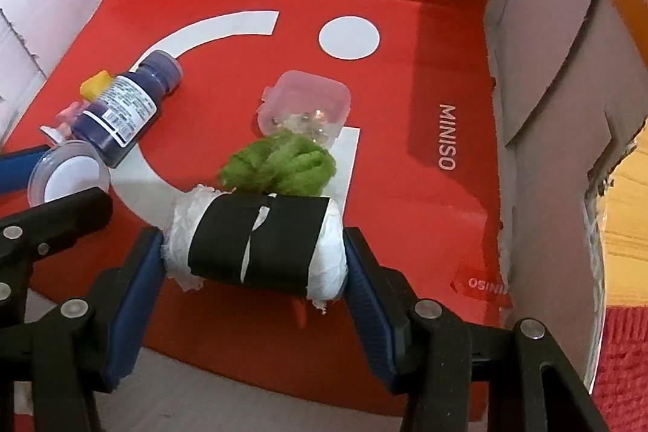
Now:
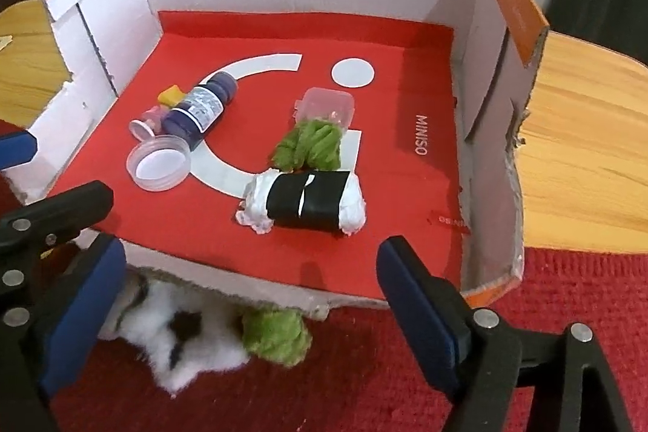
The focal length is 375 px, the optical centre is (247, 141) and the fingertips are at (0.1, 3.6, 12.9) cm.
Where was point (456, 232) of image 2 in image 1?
[492, 306]
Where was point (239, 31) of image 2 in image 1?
out of view
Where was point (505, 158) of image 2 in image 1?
[585, 211]
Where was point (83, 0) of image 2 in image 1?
out of view
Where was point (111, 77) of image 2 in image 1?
[35, 57]
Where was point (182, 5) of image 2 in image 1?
out of view
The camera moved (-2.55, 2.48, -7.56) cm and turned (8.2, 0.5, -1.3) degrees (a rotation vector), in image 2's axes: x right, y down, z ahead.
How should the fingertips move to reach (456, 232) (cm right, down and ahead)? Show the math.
Same point in image 1: (492, 306)
Lens distortion: too large to triangulate
Depth: about 16.7 cm
Right of the camera: about 10.7 cm
Down from the camera: about 4.7 cm
Offset = (right, down, depth) - fingertips = (10.7, 4.7, 16.7) - (0.1, 3.6, 12.9) = (10.6, 1.1, 3.8) cm
Would the fingertips close on that exact spot? no
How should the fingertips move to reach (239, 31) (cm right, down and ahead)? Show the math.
Same point in image 1: out of view, so can't triangulate
Depth: about 31.5 cm
Right of the camera: about -0.7 cm
Down from the camera: about -9.5 cm
Offset = (right, down, depth) - fingertips = (-0.7, -9.5, 31.5) - (0.1, 3.6, 12.9) = (-0.8, -13.1, 18.6) cm
Would the fingertips close on that exact spot? no
